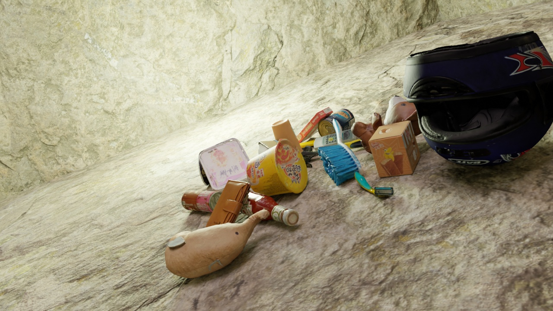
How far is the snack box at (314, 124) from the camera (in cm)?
135.1
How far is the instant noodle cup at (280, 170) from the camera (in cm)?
101.5
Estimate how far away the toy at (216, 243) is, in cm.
80.0
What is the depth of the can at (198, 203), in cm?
110.6
